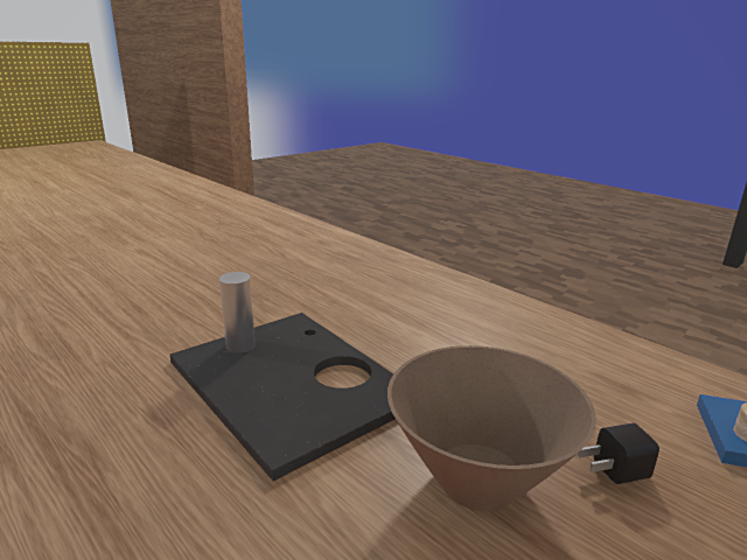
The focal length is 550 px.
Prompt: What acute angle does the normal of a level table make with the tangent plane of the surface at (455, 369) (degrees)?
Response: 28°

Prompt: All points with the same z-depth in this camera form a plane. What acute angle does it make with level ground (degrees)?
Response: 67°

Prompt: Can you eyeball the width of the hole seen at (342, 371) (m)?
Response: 0.046 meters

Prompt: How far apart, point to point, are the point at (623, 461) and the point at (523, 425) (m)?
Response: 0.060 meters

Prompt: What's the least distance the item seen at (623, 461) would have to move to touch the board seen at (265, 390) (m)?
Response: 0.111 meters

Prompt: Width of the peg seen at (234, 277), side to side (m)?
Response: 0.024 meters

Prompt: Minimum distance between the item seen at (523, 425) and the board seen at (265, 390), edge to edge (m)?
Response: 0.042 meters

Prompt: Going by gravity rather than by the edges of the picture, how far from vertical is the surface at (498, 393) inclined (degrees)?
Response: 29°

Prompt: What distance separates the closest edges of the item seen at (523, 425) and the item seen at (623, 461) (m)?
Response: 0.026 meters

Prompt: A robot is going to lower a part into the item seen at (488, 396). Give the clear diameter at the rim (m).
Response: 0.111 meters

